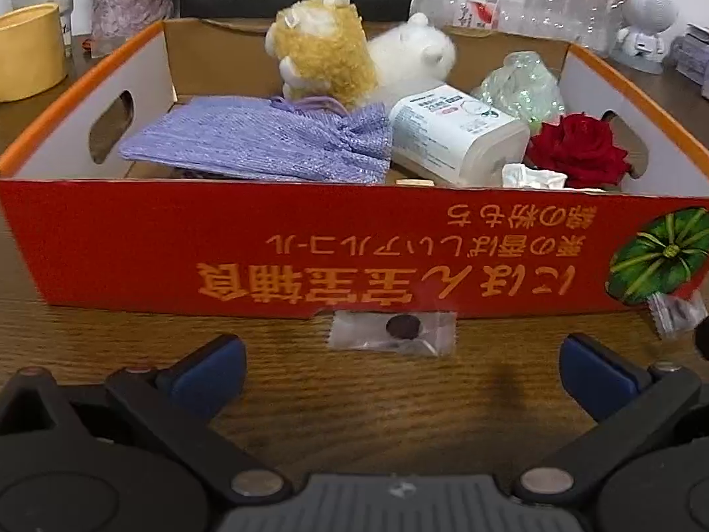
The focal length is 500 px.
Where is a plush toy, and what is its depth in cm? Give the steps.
Pixel: (316, 39)
Opposite edges: (279, 70), (366, 38)
Span in the image = √((366 - 279)² + (70 - 38)²) = 93 px
True span ≈ 5.4 cm
Depth = focal length × true span / span in the image = 500 × 5.4 / 93 = 29.0 cm
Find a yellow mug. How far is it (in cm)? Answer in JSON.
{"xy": [18, 48], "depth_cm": 34.2}
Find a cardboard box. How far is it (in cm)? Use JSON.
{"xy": [107, 234], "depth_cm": 16.4}
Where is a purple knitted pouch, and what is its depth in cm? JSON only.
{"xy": [228, 135], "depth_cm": 22.9}
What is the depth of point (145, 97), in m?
0.302
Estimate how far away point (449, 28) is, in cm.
36.0
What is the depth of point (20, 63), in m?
0.351
